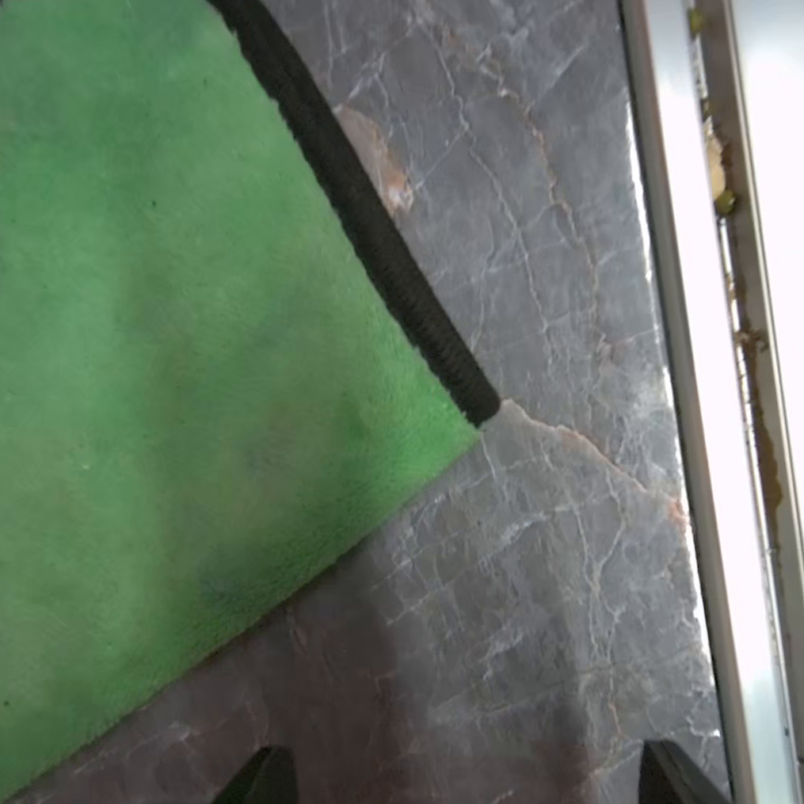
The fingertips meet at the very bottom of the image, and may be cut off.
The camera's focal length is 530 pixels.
The gap from the gripper tips to the green cloth at (169, 406) is around 10.6 cm.
